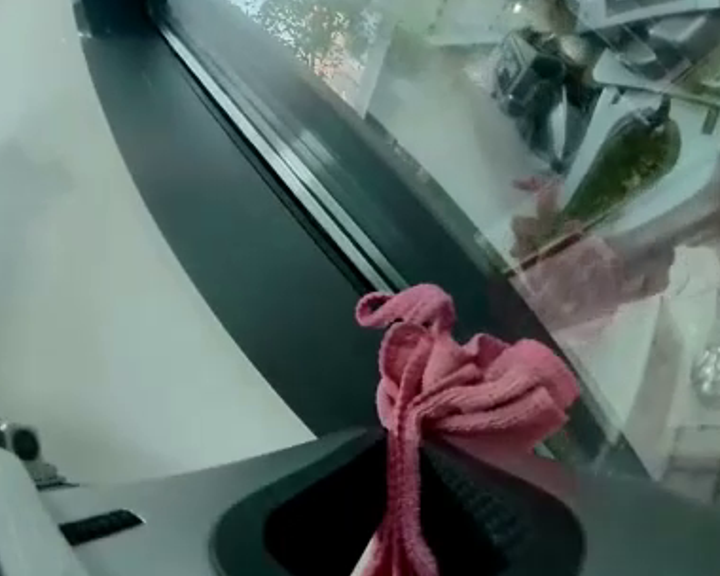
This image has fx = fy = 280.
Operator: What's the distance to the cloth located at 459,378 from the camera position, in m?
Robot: about 0.100 meters
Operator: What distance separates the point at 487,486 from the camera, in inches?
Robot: about 2.5 inches
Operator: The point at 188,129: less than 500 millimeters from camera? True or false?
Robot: true
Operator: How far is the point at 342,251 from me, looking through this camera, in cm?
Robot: about 22.5 centimeters
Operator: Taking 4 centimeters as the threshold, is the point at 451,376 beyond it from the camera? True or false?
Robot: true
